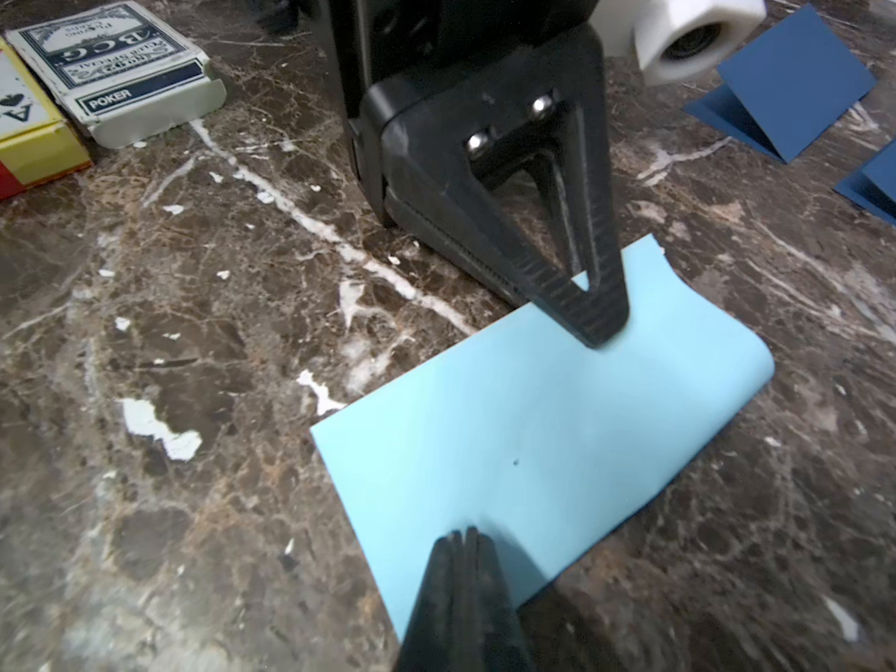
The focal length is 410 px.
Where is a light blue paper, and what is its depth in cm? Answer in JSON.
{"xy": [542, 424], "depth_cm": 10.8}
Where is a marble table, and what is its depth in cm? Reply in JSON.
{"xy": [196, 322], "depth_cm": 13.9}
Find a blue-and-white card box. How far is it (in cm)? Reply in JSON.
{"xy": [113, 70], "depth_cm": 19.3}
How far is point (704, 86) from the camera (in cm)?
24.2
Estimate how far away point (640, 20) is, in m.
0.13
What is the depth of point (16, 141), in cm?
16.2
